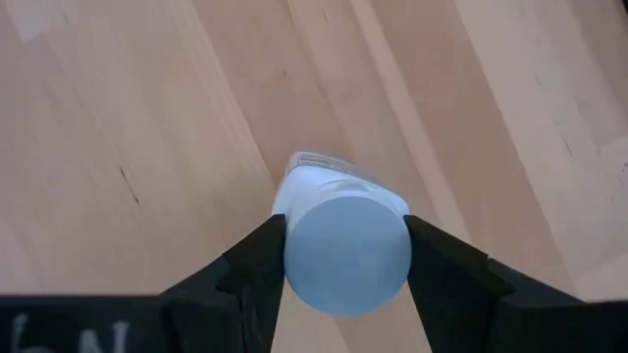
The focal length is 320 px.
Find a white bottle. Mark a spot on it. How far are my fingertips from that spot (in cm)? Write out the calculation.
Where the fingertips would meet: pixel (345, 228), depth ≈ 10.9 cm
White bottle: pixel (347, 253), depth ≈ 9.3 cm
Forward = object depth - fingertip depth = 9.3 - 10.9 = -1.6 cm
Right of the fingertips ≈ -0.1 cm
Down from the fingertips ≈ 0.5 cm
Distance = √(forward² + right² + down²) = √((-1.6)² + (-0.1)² + 0.5²) = 1.7 cm
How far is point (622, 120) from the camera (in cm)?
19.5
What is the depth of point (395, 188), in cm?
18.7
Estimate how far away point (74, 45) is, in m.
0.176
